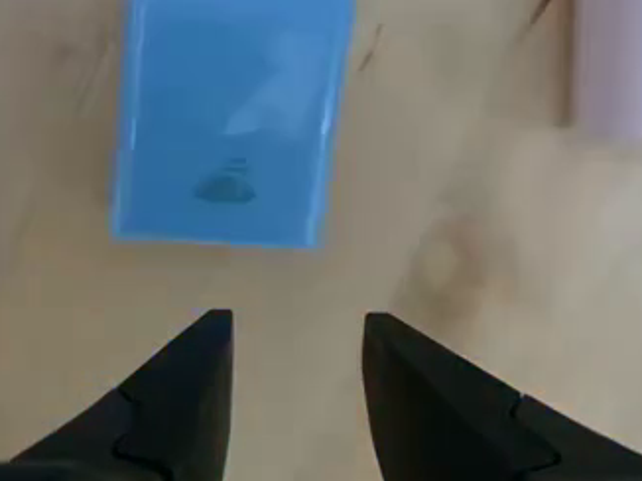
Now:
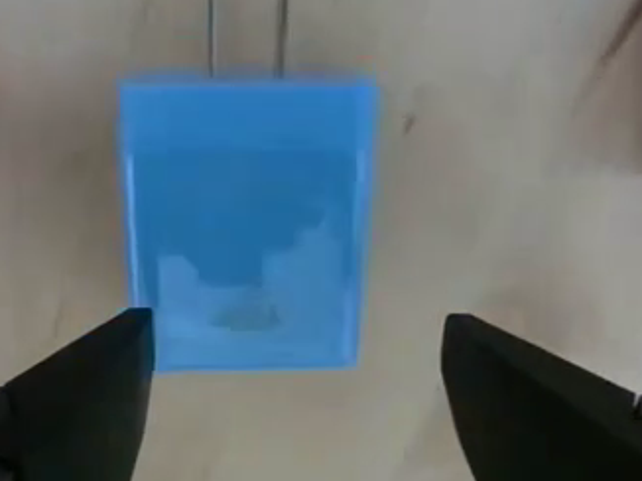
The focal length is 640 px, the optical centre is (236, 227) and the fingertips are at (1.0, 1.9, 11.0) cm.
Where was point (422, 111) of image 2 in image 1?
[379, 49]
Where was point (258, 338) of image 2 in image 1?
[231, 212]
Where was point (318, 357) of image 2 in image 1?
[283, 237]
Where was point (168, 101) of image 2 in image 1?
out of view
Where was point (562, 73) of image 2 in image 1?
[494, 31]
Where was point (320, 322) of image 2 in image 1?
[287, 203]
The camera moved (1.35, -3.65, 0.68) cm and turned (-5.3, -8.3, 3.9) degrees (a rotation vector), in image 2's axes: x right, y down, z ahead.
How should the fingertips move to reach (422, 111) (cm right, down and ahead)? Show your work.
Match in image 1: (379, 49)
Lens distortion: small
Without the rotation = (379, 49) rotated by (5.3, 8.3, -3.9) degrees = (471, -40)
Shift in y = -40 - 111 = -151 px
Pixels from centre = -40 - 227 = -267 px
Depth = (focal length * move down - pixels from centre * move ahead) / shift = (640 * (-3.65) - (-267) * 0.68) / (-151) = (-2336 - (-181.56)) / (-151) = -2154.44 / (-151) = 14.3 cm
Right of the camera = (x - centre x) * depth / focal length = (422 - 236) * 14.3 / 640 = 4.2 cm
Down from the camera = (y - centre y) * depth / focal length = (111 - 227) * 14.3 / 640 = -2.6 cm
From the fingertips = (right, down, depth) - fingertips = (4.2, -2.6, 14.3) - (1.0, 1.9, 11.0) = (3.2, -4.5, 3.3) cm
Is that point where the fingertips would close? no
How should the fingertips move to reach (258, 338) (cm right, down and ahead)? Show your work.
Match in image 1: (231, 212)
Lens distortion: small
Without the rotation = (231, 212) rotated by (5.3, 8.3, -3.9) degrees = (321, 149)
Shift in y = 149 - 338 = -189 px
Pixels from centre = 149 - 227 = -78 px
Depth = (focal length * move down - pixels from centre * move ahead) / shift = (640 * (-3.65) - (-78) * 0.68) / (-189) = (-2336 - (-53.04)) / (-189) = -2282.96 / (-189) = 12.1 cm
Right of the camera = (x - centre x) * depth / focal length = (258 - 236) * 12.1 / 640 = 0.4 cm
Down from the camera = (y - centre y) * depth / focal length = (338 - 227) * 12.1 / 640 = 2.1 cm
From the fingertips = (right, down, depth) - fingertips = (0.4, 2.1, 12.1) - (1.0, 1.9, 11.0) = (-0.6, 0.2, 1.1) cm
Is that point where the fingertips would close? maybe
